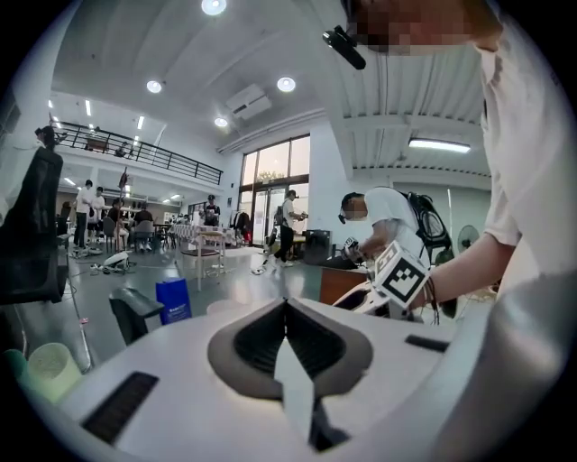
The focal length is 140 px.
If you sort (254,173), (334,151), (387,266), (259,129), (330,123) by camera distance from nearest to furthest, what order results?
(387,266)
(330,123)
(334,151)
(259,129)
(254,173)

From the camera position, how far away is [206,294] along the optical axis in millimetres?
1306

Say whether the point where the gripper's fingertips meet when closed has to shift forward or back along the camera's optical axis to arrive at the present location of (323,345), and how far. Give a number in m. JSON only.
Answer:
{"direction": "back", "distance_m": 0.047}

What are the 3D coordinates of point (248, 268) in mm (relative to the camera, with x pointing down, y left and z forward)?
(735, 745, 2525)

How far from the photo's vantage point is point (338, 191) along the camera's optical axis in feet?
11.851

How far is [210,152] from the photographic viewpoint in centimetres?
522.7

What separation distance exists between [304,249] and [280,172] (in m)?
3.083

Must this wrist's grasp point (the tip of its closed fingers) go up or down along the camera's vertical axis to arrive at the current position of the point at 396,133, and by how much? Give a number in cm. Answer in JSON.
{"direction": "up", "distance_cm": 180.0}

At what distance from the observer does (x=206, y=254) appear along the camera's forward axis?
1479 mm

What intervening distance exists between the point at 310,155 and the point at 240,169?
3.185m

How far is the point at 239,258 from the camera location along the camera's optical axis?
10.788 ft

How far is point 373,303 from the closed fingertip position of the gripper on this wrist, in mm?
175

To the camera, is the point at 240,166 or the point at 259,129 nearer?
the point at 259,129

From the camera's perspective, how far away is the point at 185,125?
3.937 meters

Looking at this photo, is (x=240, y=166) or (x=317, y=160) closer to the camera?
(x=317, y=160)

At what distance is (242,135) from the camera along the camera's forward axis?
4844 mm

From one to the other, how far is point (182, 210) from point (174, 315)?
721.3 cm

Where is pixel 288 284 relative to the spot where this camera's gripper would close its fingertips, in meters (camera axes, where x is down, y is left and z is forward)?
(0.744, -0.021, 1.808)

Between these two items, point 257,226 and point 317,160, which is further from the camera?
point 257,226

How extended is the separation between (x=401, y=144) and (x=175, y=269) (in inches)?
188.55

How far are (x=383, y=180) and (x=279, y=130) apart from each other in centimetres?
400.8

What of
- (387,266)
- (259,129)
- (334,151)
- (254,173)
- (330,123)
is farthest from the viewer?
(254,173)

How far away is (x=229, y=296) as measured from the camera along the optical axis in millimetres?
1365

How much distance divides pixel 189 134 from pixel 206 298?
21.042 feet

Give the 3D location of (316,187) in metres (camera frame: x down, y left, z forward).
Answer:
(-1.289, -0.890, 3.899)

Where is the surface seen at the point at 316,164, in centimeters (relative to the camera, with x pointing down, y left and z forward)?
(-202.6, -92.0, 389.9)

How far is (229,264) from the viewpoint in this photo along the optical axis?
260.4cm
